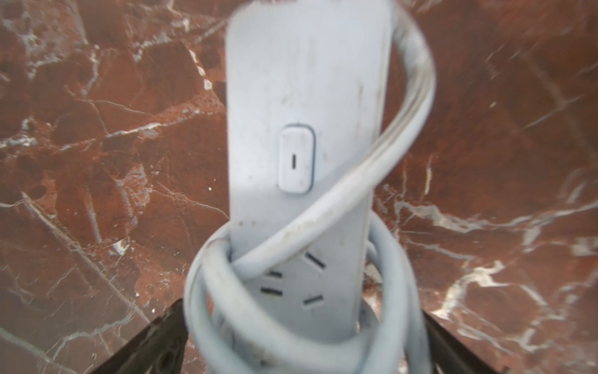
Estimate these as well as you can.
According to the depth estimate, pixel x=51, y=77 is 15.4 cm from the camera.
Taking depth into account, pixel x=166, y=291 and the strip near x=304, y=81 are 15.4 cm apart.
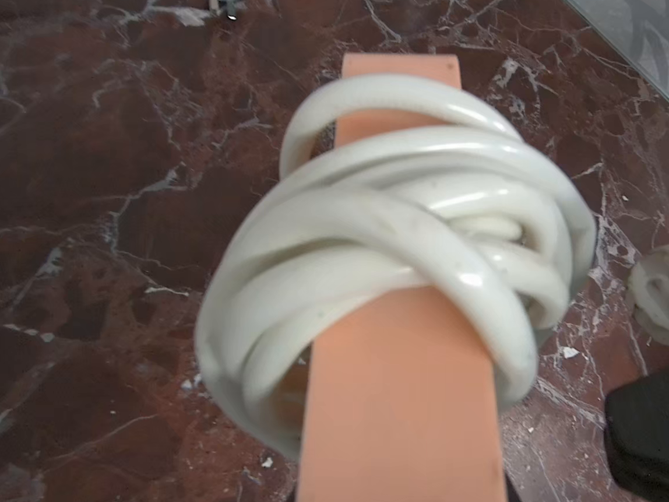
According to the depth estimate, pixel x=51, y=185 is 32.4 cm from the camera.
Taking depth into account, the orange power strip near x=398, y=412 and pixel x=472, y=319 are 1.8 cm apart.
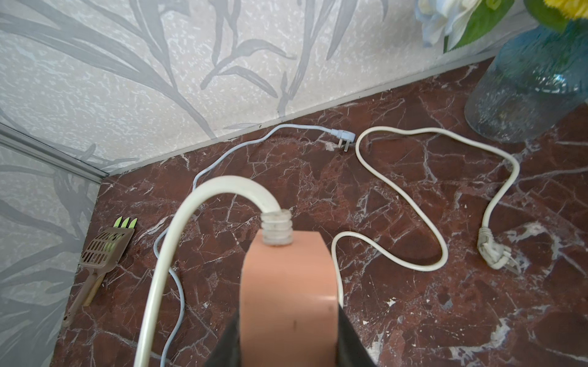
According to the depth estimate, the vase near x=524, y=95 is 30.2 cm from the camera.
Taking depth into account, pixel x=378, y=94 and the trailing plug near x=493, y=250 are 34.8 cm apart.
